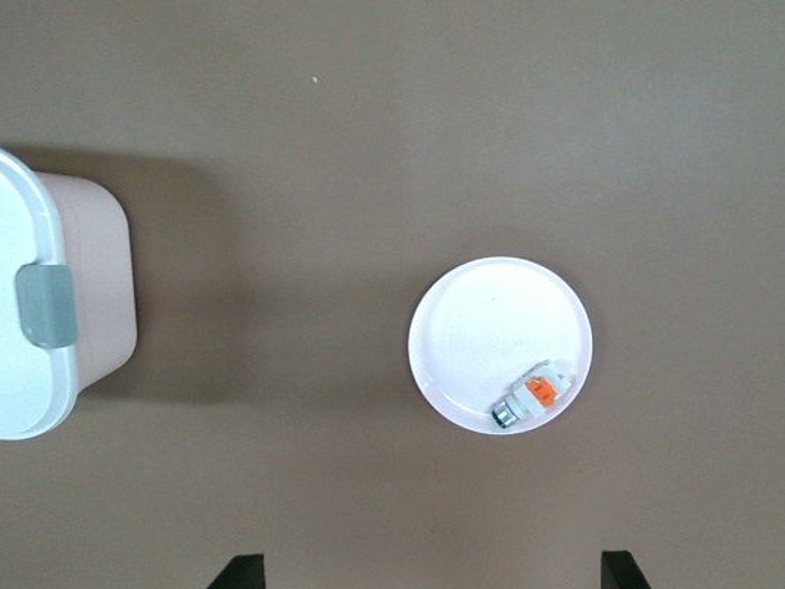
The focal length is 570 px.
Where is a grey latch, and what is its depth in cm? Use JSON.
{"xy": [44, 286], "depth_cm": 42.2}
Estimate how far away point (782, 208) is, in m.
0.55
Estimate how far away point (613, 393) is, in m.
0.60
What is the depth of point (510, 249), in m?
0.57
